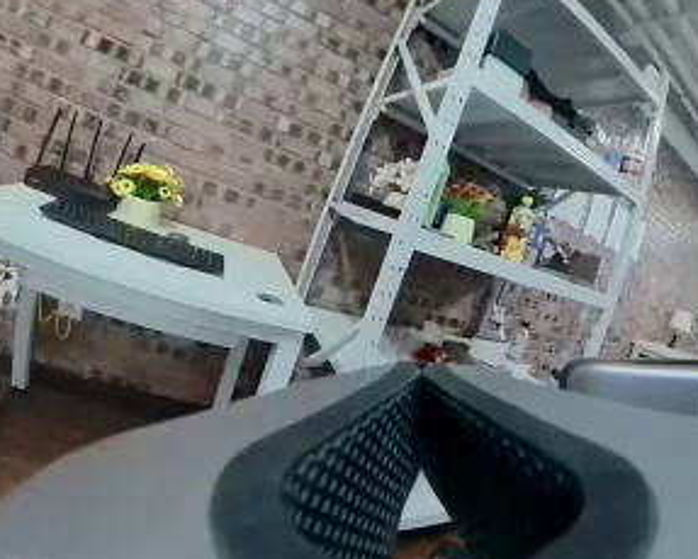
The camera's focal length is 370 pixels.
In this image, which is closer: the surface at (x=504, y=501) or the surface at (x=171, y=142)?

The surface at (x=504, y=501).

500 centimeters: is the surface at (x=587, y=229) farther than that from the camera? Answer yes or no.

No.

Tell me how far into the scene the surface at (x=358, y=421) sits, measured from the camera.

Approximately 9.1 centimeters.

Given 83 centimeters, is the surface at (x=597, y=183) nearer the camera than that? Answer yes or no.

No.

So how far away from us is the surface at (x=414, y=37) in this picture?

Approximately 126.8 centimeters.

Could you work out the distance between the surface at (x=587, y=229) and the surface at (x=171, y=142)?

Approximately 225.0 centimeters.

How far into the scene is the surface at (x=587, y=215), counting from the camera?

Approximately 193.2 centimeters.

